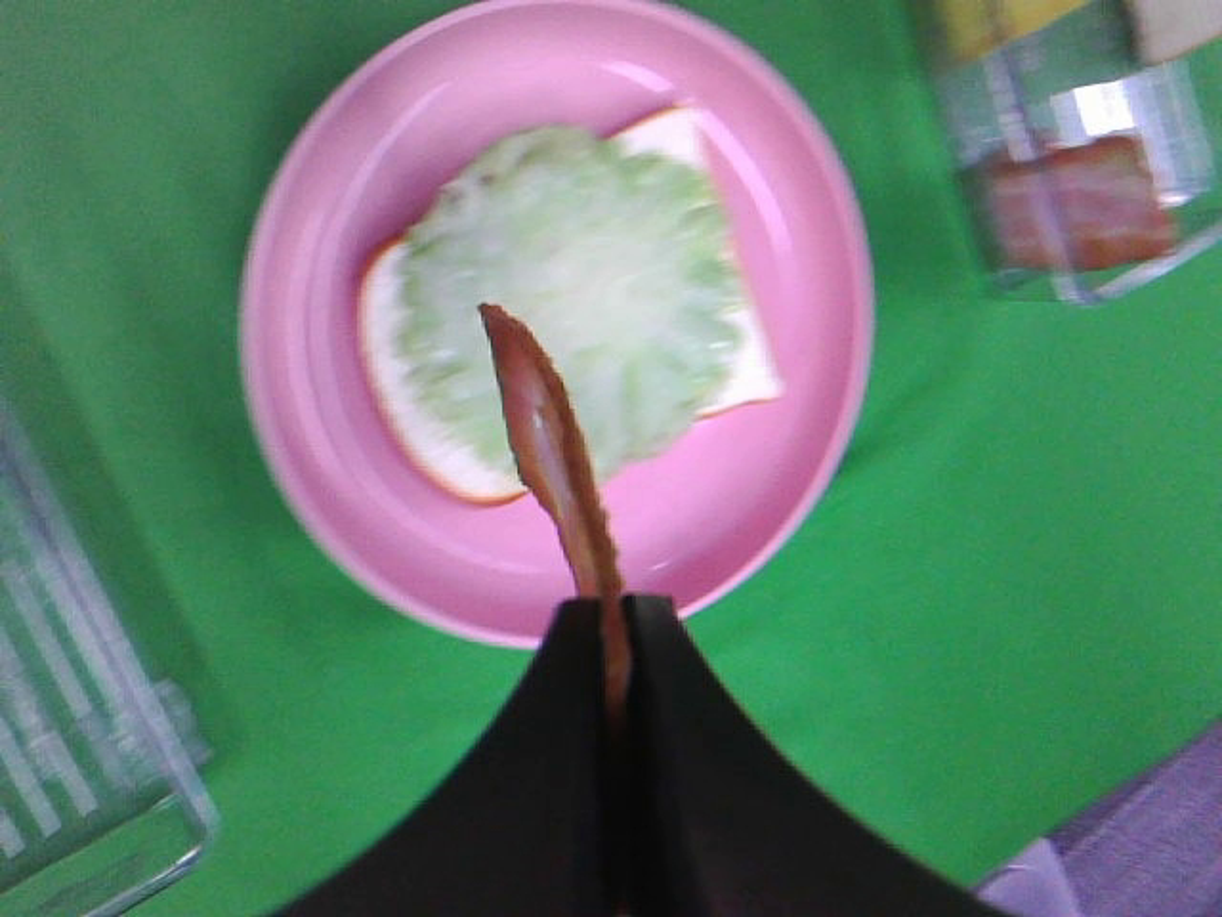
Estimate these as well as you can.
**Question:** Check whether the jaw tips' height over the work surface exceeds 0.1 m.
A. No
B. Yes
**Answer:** B

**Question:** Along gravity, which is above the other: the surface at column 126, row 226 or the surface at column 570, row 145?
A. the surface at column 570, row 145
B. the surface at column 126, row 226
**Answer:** A

